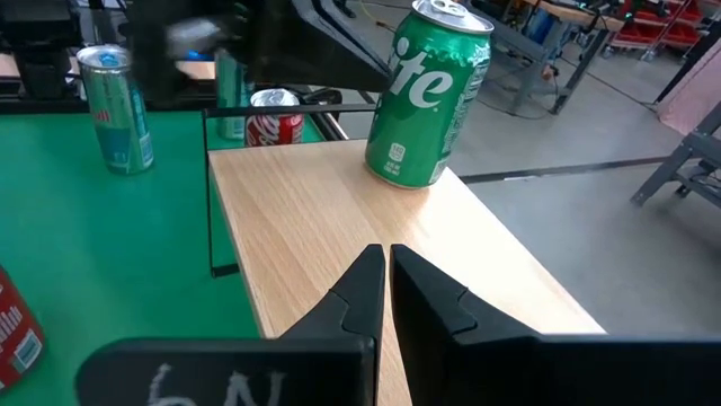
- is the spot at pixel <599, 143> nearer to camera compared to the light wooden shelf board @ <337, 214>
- no
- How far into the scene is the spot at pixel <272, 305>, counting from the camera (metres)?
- 0.19m
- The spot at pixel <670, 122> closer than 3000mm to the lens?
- no
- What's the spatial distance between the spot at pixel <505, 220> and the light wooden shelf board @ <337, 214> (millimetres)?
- 1903mm
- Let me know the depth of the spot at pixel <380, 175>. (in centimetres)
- 29cm
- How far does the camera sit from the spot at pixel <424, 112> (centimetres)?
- 24cm
